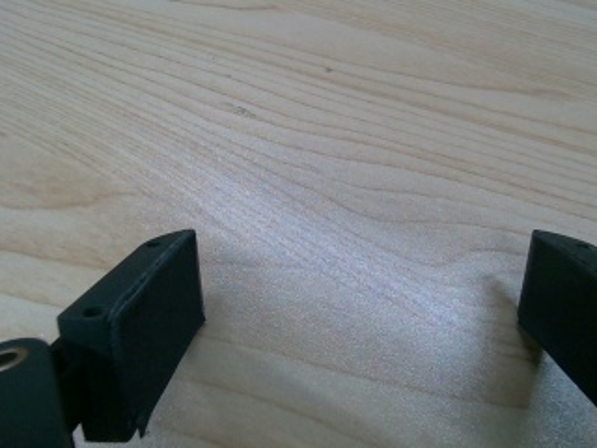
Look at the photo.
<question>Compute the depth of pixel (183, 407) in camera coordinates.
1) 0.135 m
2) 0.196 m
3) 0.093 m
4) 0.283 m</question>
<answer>3)</answer>
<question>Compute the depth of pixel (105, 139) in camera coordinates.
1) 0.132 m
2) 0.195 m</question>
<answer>1)</answer>
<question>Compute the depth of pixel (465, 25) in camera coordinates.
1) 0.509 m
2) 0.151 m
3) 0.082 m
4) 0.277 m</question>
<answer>2)</answer>
